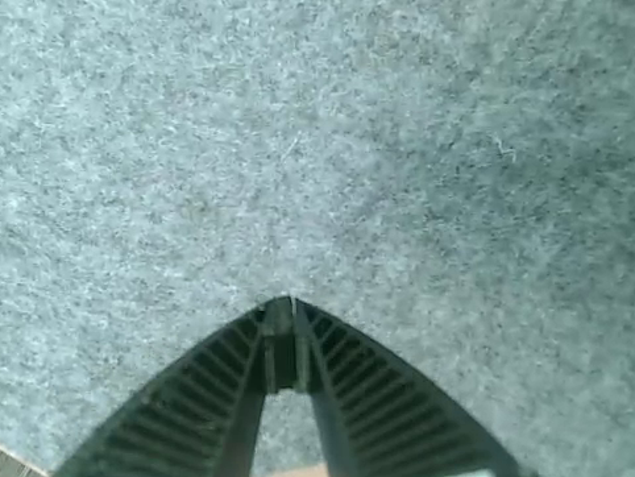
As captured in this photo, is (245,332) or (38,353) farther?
(38,353)

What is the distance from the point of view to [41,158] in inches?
7.45

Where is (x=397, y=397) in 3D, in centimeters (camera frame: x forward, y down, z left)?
(9.7, 2.6, -1.3)

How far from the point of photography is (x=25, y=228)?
19.5 cm

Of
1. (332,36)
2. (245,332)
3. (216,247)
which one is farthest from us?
(216,247)

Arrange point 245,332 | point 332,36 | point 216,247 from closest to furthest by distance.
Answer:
point 245,332, point 332,36, point 216,247

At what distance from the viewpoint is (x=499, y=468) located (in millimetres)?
80

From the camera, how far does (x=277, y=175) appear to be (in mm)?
183

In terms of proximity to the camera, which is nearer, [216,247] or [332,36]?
[332,36]

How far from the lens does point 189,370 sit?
0.11m

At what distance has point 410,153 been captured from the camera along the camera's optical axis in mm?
177

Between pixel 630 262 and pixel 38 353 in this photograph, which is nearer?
pixel 630 262

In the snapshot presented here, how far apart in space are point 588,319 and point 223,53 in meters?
0.14

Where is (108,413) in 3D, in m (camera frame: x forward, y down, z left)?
(0.212, 0.061, 0.073)

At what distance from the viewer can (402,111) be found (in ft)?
0.57

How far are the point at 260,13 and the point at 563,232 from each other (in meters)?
0.11

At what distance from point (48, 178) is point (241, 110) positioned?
2.63 inches

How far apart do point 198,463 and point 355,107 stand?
0.12 metres

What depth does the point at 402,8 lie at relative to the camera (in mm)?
166

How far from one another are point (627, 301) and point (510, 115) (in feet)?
0.22

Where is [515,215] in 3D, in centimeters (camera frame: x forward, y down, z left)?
(17.8, -0.7, -6.0)

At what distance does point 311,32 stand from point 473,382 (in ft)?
0.39

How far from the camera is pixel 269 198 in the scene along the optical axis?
7.29 inches
